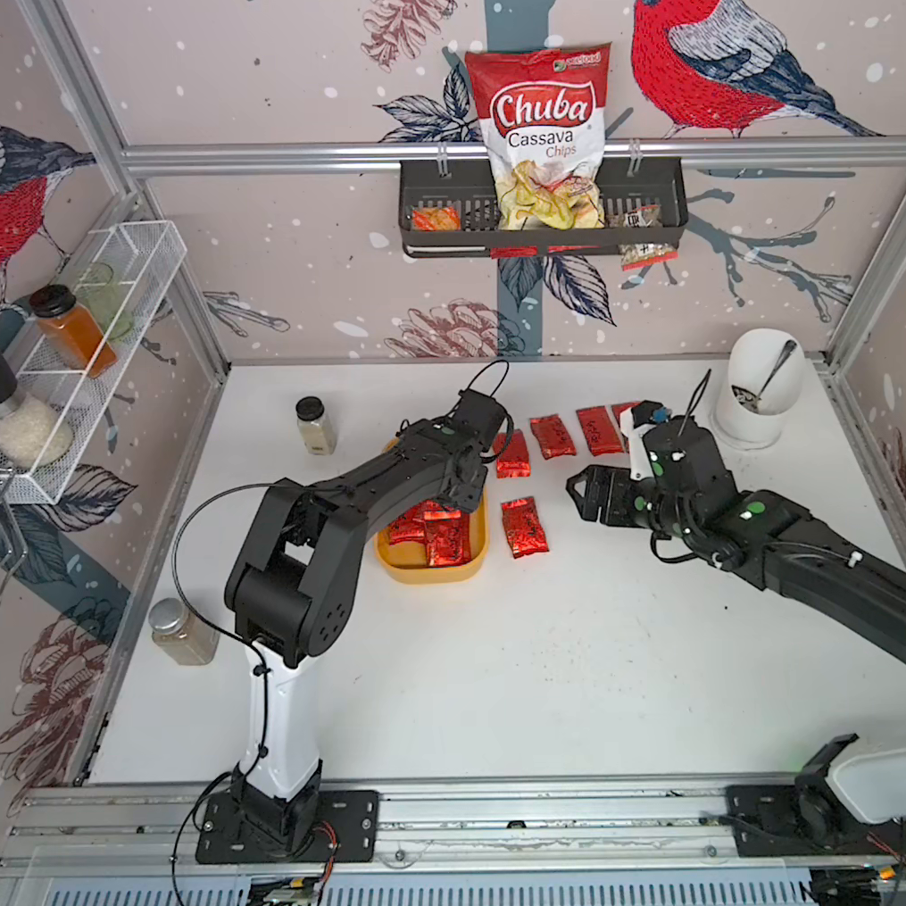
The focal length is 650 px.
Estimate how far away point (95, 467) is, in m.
0.92
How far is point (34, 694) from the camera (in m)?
0.80
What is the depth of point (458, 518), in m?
0.97
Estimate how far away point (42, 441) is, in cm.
65.8
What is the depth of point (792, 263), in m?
1.15
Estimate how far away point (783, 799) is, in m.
0.75
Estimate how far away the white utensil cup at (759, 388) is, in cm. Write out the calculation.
Edge pixels: (744, 447), (774, 329)
True span ≈ 20.1 cm
Apparent span = √((774 − 744)² + (447 − 329)²) = 122 px
Distance from the camera = focal length × true span / apparent span = 650 × 20.1 / 122 = 107.1 cm
